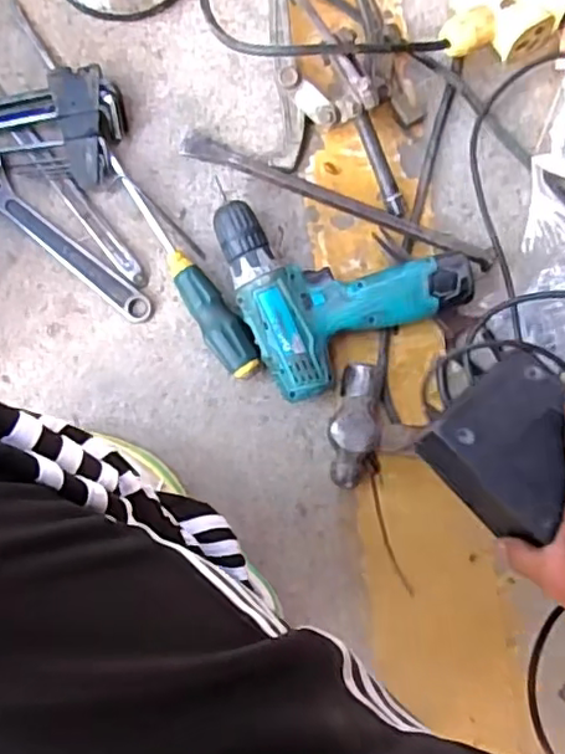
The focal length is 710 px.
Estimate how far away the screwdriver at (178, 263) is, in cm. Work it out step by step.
Opposite edges: (109, 165), (257, 369)
Actual size across the line of sight ≈ 23.0 cm
Apparent size = sqrt((257 - 109)^2 + (369 - 165)^2) = 252 px
Depth = focal length * actual size / apparent size = 710 * 23.0 / 252 = 64.8 cm
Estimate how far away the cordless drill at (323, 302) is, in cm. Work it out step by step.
Opposite edges: (233, 287), (474, 287)
Actual size across the line of sight ≈ 21.6 cm
Apparent size = 474 - 233 = 241 px
Depth = focal length * actual size / apparent size = 710 * 21.6 / 241 = 63.6 cm
